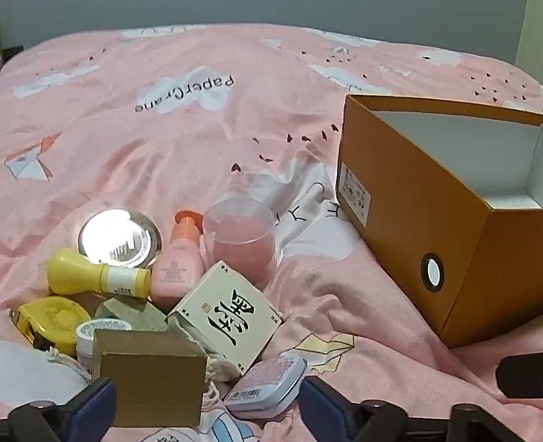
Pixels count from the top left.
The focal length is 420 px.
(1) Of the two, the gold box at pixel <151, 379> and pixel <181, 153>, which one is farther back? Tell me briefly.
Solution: pixel <181, 153>
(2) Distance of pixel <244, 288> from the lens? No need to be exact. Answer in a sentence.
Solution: Its depth is about 315 millimeters.
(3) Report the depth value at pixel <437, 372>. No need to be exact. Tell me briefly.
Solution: Roughly 254 millimeters from the viewpoint.
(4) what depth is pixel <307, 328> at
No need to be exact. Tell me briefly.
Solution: Roughly 306 millimeters from the viewpoint.
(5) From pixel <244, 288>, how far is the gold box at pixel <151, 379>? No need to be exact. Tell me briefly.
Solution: Approximately 123 millimeters.
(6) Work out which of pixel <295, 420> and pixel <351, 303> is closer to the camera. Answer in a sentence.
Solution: Pixel <295, 420> is closer to the camera.
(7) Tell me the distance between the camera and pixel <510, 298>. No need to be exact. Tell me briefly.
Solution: 270 millimeters, roughly.
